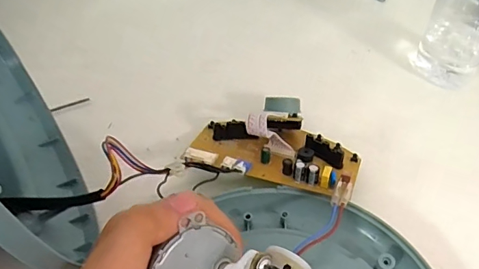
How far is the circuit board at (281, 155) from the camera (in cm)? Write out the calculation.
Edge pixels: (199, 133), (358, 172)
True span ≈ 14.1 cm
Span in the image = sqrt((358 - 199)^2 + (172 - 133)^2) = 164 px
Focal length ≈ 440 px
Distance from the camera = focal length * true span / span in the image = 440 * 14.1 / 164 = 37.8 cm
